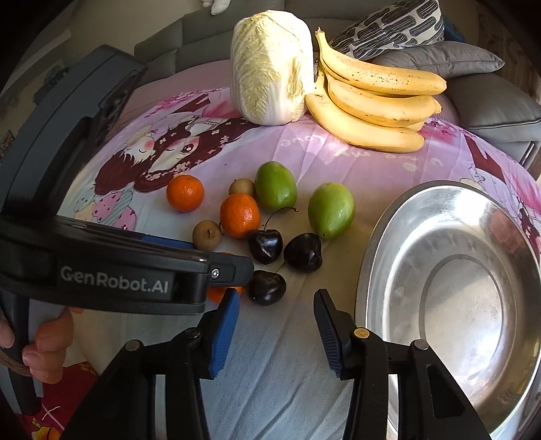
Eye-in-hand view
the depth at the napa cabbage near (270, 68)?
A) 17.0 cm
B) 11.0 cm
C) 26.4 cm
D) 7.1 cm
A
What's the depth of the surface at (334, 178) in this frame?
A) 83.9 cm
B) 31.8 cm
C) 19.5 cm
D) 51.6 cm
C
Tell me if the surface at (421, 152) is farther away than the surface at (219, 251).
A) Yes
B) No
A
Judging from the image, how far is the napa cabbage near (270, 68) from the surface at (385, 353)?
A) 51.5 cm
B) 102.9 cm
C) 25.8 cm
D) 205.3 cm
C
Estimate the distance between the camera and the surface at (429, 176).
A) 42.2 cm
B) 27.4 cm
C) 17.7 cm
C
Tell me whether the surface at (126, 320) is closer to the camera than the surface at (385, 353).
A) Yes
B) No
B
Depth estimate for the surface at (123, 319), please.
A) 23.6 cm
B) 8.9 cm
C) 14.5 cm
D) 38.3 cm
C
